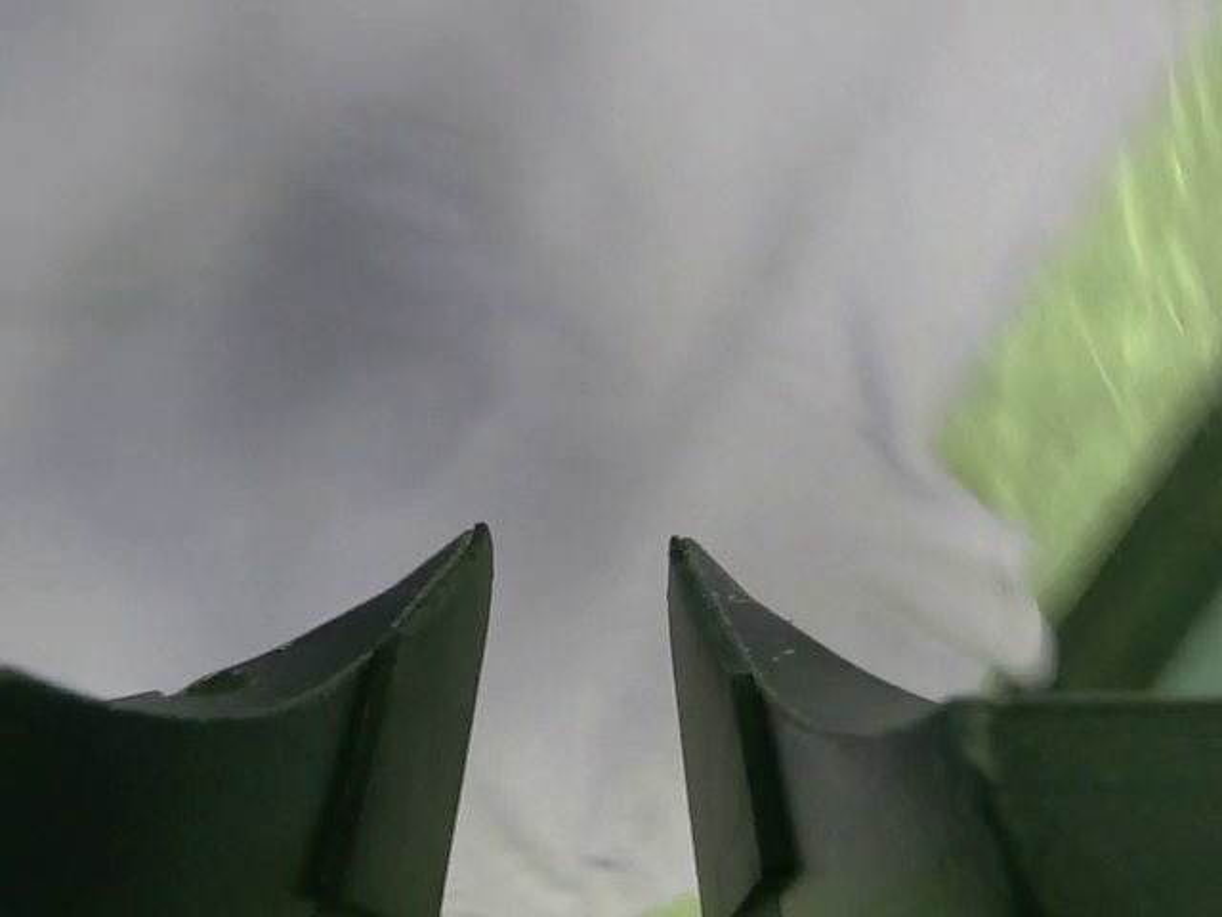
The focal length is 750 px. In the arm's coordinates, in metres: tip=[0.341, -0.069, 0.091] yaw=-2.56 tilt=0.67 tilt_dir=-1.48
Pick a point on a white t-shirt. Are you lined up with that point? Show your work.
White t-shirt: at (600, 277)
Going straight down, the gripper lands at: (495, 448)
Error right in the image ≈ 0.033 m
Error up in the image ≈ 0.048 m
Image right, in the arm's axes = (cos(yaw), sin(yaw)) = (cos(-2.56), sin(-2.56)) = (-0.836, -0.549)
Image up, in the arm's axes = (-sin(yaw), cos(yaw)) = (0.549, -0.836)
Move = error right * image right + error up * image up = 0.033 * (-0.836, -0.549) + 0.048 * (0.549, -0.836) = (-0.001, -0.058) m
New position = tip + move = (0.341, -0.069) + (-0.001, -0.058) = (0.340, -0.127) m
Distance to move = sqrt((-0.001)^2 + (-0.058)^2) = 0.058 m
Lined up (within 0.02 m)? 0.058 >= 0.02, so no
